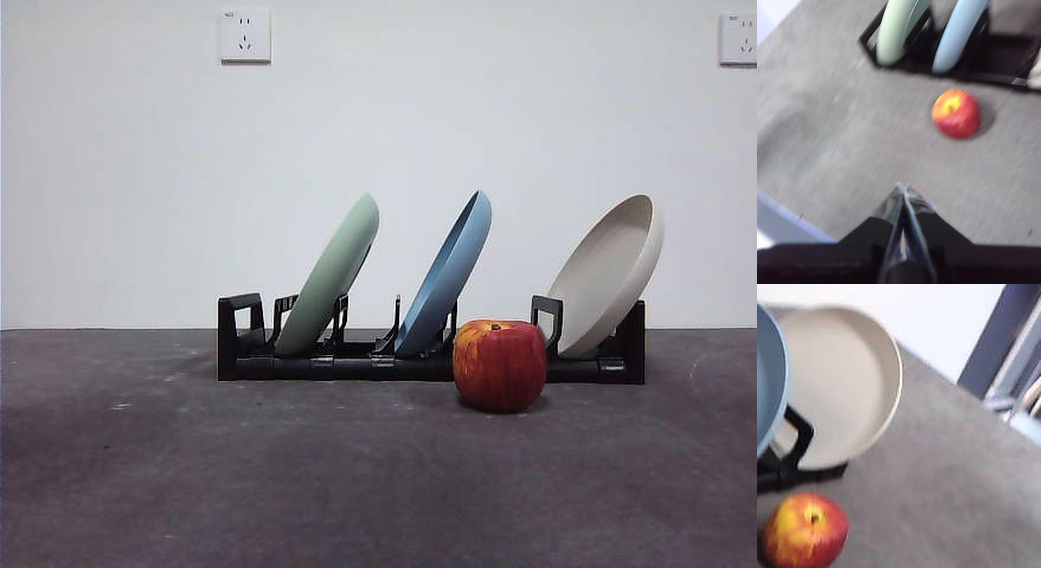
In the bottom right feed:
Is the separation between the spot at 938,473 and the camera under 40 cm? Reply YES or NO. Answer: NO
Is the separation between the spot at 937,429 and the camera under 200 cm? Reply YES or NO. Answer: YES
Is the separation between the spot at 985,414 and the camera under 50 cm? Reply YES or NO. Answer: NO
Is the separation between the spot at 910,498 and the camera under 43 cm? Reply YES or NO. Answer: NO
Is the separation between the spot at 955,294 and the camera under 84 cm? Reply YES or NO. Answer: NO
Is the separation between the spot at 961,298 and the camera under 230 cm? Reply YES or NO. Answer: YES
